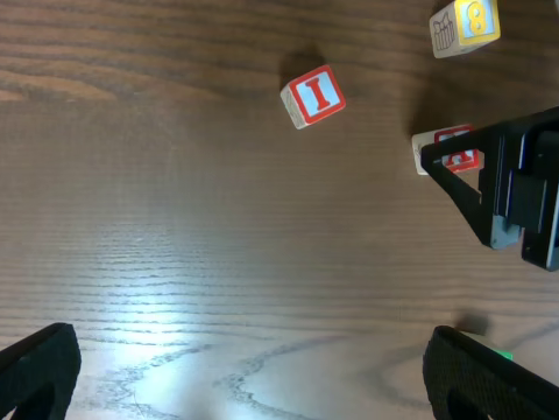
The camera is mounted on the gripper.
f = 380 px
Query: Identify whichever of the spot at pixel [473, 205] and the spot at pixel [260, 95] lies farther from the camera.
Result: the spot at pixel [260, 95]
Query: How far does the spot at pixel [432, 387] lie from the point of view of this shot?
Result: around 9.5 centimeters
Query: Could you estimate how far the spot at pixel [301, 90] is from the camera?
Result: around 24.3 centimeters
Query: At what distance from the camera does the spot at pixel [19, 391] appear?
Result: around 6.9 centimeters
